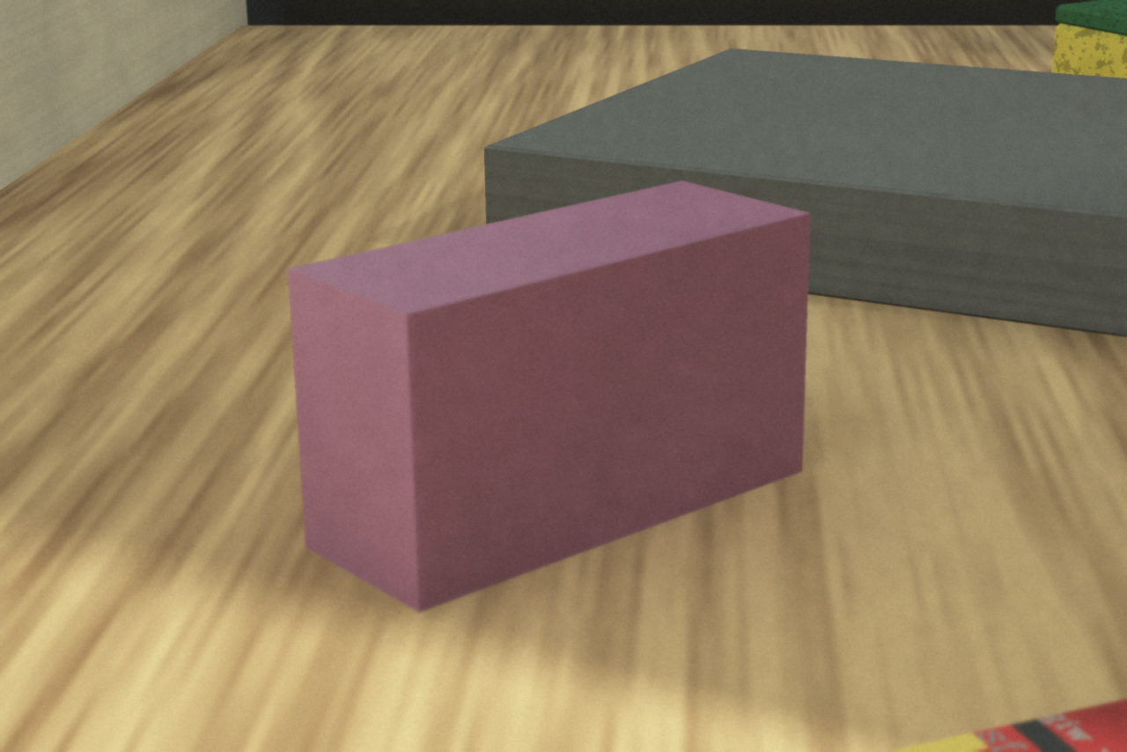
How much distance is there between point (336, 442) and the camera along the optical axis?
30.1cm

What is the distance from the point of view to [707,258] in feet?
1.035

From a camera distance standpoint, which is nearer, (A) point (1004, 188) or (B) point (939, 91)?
(A) point (1004, 188)

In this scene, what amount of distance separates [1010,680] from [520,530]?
7.9 cm

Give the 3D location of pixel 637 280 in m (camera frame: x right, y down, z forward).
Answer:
(0.012, -0.015, 0.306)

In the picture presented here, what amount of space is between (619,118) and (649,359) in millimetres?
203

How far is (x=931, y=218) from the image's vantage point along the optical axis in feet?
1.399

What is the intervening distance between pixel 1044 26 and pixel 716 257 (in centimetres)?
52.9

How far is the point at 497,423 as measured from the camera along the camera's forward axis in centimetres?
29.5

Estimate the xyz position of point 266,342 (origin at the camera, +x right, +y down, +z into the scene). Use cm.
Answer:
(-6.5, -0.7, 41.8)

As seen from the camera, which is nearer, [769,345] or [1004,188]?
[769,345]

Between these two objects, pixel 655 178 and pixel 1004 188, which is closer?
pixel 1004 188

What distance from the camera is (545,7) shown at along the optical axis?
2.816 feet

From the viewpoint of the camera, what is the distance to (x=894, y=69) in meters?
0.566

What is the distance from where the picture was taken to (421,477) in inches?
11.31

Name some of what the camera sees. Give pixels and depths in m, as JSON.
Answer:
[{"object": "block", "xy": [546, 384], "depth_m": 0.299}]

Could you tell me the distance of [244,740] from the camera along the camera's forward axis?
0.258 meters
